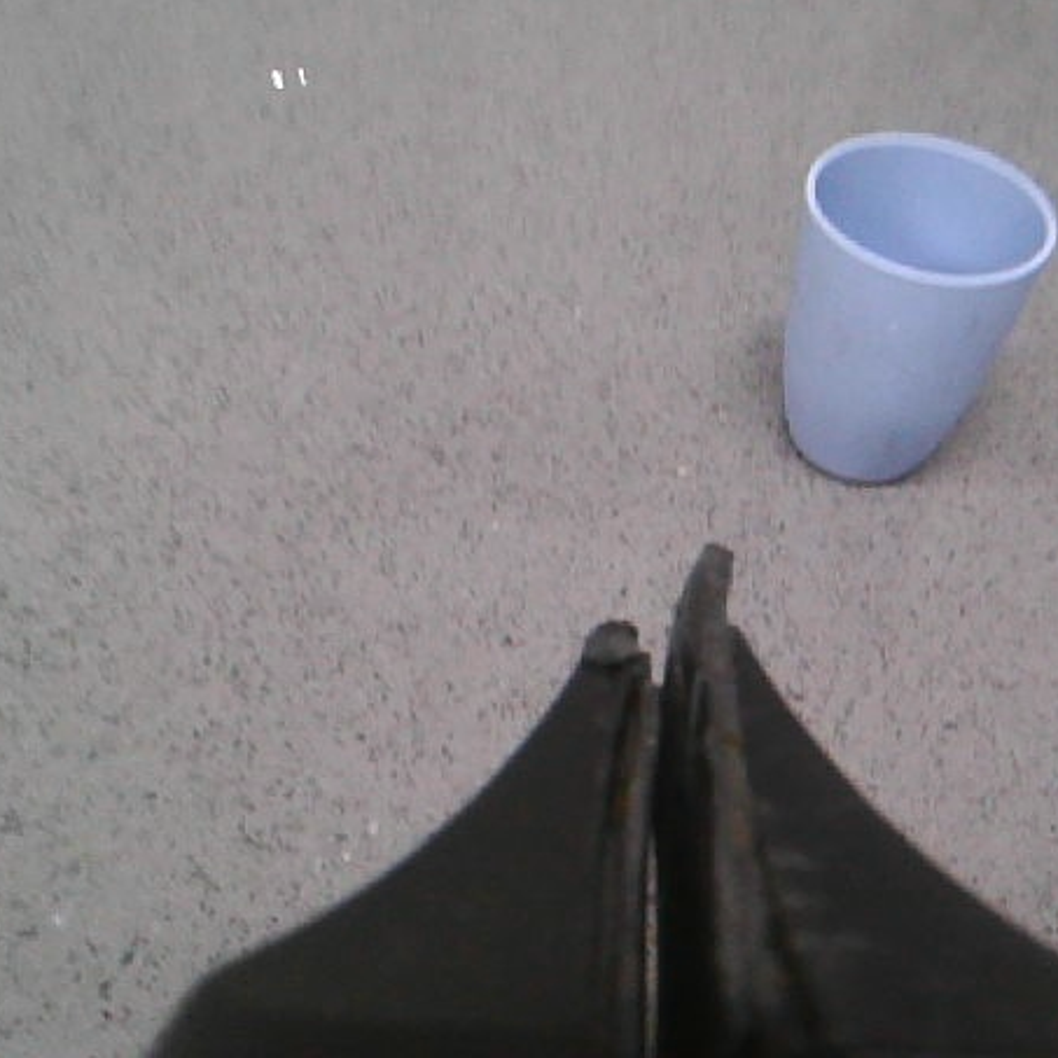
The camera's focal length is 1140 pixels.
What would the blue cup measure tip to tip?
0.117m
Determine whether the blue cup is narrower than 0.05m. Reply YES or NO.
NO
